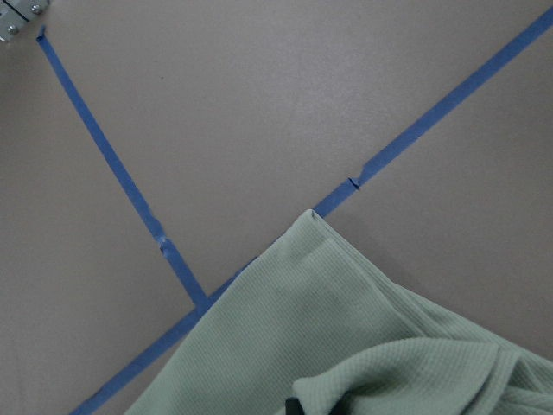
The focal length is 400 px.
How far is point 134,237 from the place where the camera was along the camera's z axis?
294 millimetres

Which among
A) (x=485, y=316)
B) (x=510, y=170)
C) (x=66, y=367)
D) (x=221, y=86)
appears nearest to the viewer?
(x=485, y=316)

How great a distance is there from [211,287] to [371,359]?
0.389ft

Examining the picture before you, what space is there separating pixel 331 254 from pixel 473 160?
101 mm

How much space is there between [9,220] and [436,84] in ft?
1.16

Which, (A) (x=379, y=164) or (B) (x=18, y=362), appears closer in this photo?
(A) (x=379, y=164)

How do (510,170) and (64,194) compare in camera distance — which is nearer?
(510,170)

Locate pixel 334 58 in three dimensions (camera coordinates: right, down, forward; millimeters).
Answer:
(42, -108, 292)

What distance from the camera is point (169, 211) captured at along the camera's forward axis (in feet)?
0.96

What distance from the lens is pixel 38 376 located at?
0.916 ft

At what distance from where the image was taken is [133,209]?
0.30 meters

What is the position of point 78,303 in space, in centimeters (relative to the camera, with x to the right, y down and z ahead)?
(-14.5, 7.0, 29.0)

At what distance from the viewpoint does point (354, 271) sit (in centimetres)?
23.1

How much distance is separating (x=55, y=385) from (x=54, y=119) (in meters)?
0.23

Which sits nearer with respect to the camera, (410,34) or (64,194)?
(410,34)

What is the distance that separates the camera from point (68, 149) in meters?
0.35

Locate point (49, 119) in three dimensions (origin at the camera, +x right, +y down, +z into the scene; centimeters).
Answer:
(-21.0, -8.0, 36.8)

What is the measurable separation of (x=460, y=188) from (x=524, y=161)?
0.124 ft

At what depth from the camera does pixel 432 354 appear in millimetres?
183

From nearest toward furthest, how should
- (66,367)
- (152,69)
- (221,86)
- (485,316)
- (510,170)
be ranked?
(485,316) < (510,170) < (66,367) < (221,86) < (152,69)

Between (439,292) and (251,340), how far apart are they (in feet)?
0.36

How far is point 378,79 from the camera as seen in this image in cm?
27.5

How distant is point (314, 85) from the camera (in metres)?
0.29
